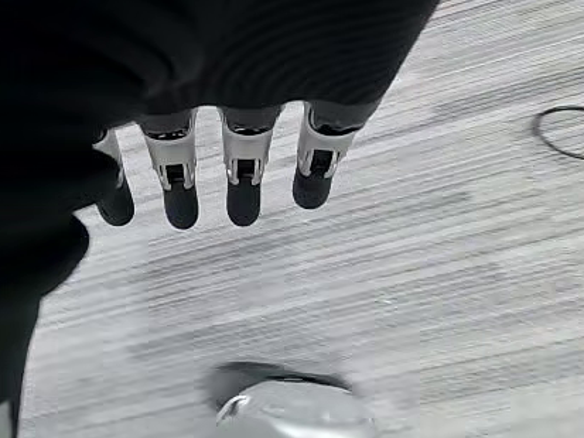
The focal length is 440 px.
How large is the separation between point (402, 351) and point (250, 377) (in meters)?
0.20

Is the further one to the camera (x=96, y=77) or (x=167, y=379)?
(x=167, y=379)

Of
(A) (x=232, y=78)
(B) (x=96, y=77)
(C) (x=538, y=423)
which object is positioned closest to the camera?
(B) (x=96, y=77)

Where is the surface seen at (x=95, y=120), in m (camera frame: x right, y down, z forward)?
(-0.028, -0.014, 0.062)

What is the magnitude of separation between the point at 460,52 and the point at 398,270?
12.35 inches

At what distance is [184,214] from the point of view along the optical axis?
0.673 ft

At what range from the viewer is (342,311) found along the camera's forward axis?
59.8cm

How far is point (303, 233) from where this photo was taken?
626 mm

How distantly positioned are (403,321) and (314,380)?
0.14 meters

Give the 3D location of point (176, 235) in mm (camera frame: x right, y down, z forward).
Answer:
(-171, 24, 639)

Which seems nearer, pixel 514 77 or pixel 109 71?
pixel 109 71

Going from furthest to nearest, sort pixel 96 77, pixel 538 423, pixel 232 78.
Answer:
pixel 538 423, pixel 232 78, pixel 96 77

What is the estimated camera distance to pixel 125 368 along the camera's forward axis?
1.974 feet

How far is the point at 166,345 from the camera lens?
0.60 metres

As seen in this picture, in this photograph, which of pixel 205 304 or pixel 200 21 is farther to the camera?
pixel 205 304

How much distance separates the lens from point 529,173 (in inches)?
24.65

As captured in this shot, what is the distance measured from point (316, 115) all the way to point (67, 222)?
0.07 metres

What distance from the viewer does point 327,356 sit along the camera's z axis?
0.59m

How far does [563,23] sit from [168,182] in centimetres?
68.0

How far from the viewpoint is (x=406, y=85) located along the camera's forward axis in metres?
0.66

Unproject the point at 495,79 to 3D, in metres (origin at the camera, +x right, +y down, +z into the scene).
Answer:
(0.264, -0.184, 0.656)

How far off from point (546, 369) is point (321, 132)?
1.870ft

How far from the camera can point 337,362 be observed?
58.4 centimetres
